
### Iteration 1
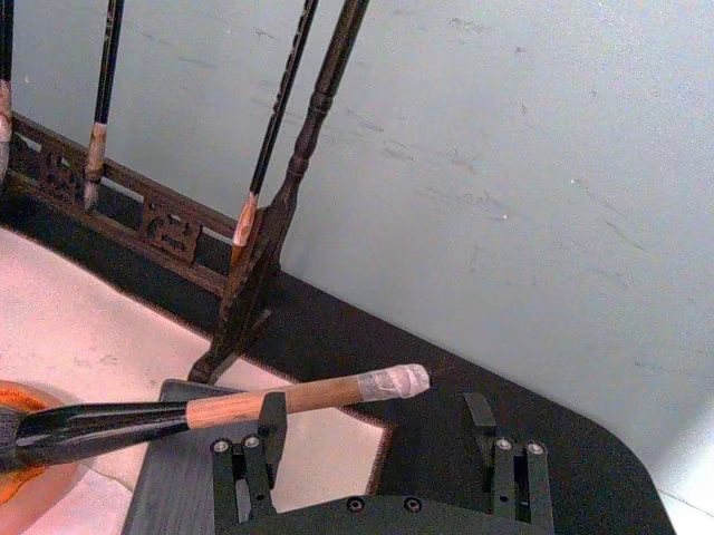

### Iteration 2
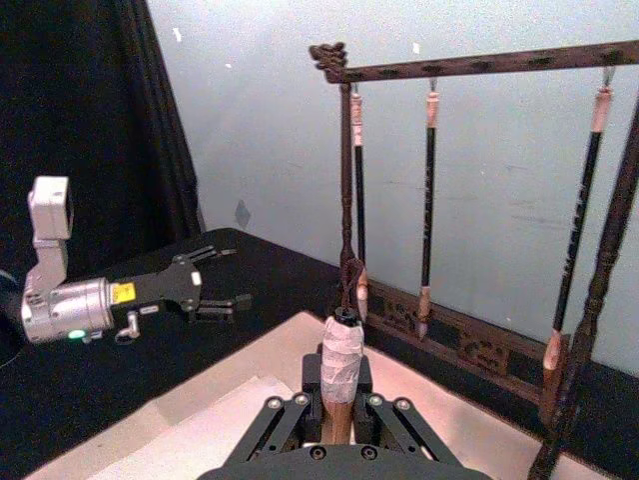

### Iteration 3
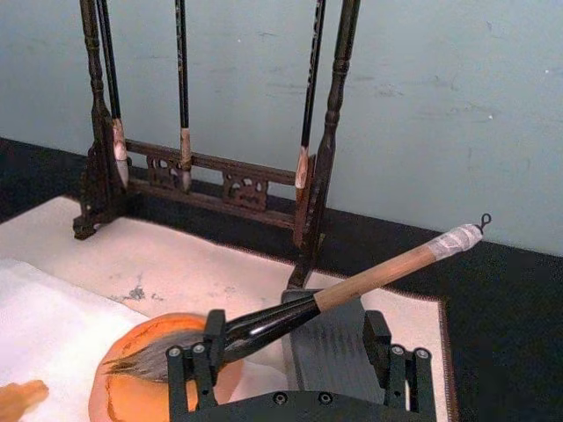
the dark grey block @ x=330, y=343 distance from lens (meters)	0.229
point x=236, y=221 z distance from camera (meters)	0.448
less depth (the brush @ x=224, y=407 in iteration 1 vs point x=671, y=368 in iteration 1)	brush @ x=224, y=407 in iteration 1
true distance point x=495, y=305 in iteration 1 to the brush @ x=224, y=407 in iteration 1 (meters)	0.322
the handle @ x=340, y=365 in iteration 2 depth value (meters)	0.130
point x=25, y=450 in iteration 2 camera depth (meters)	0.424
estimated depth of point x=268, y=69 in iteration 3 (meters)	0.456
